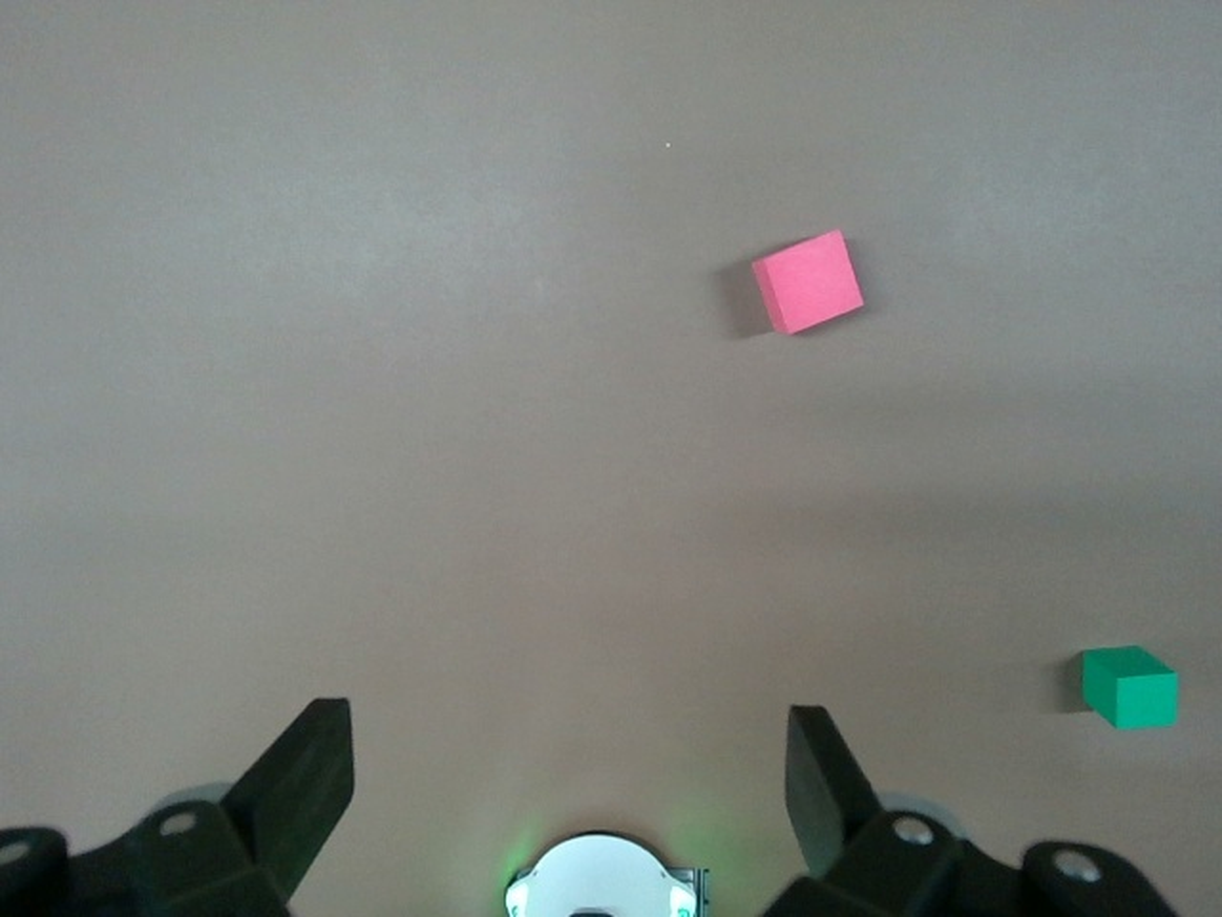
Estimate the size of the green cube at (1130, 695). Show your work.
True size ~ 7.2 cm
Edges: (1130, 646), (1130, 728)
Size in pixels = 728 - 646 = 82 px
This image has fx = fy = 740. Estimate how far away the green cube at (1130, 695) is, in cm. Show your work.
Depth = focal length * true size / size in pixels = 740 * 7.2 / 82 = 65.0 cm
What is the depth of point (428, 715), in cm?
70.5
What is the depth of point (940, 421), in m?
0.625
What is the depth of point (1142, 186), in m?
0.577
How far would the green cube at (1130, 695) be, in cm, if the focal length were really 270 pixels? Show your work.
Depth = focal length * true size / size in pixels = 270 * 7.2 / 82 = 23.7 cm
